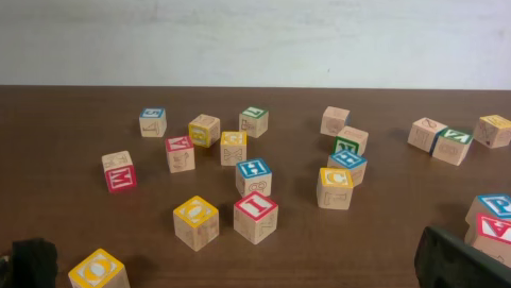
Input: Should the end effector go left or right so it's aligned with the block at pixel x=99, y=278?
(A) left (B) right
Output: (A) left
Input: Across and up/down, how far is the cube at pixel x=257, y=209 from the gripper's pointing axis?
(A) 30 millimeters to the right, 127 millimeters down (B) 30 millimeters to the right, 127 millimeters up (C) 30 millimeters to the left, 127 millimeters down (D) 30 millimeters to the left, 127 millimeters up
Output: (A) 30 millimeters to the right, 127 millimeters down
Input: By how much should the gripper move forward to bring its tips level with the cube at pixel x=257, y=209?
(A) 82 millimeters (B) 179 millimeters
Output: (B) 179 millimeters
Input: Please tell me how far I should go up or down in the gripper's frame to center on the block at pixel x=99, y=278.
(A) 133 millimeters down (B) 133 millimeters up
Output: (A) 133 millimeters down
